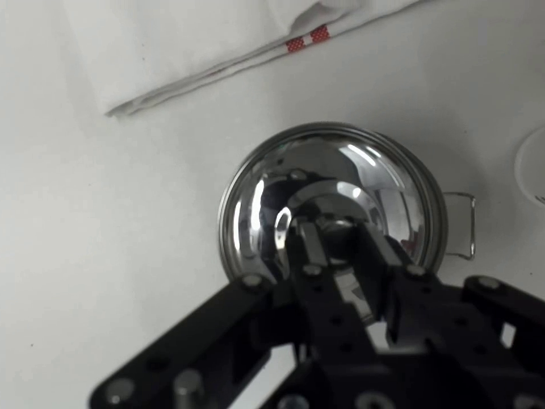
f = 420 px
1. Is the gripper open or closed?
The gripper looks nearly closed, with its fingers close together over the knob of the lid.
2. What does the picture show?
A wrist camera looks down at a black gripper over a shiny lidded metal pot with a wire handle, with a folded white cloth with red marks nearby and part of a round white object at the right edge.
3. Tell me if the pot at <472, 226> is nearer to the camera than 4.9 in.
no
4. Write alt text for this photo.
A black robot gripper reaches down to the top of a shiny metal pot on a white surface.
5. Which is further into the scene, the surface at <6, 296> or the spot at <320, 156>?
the surface at <6, 296>
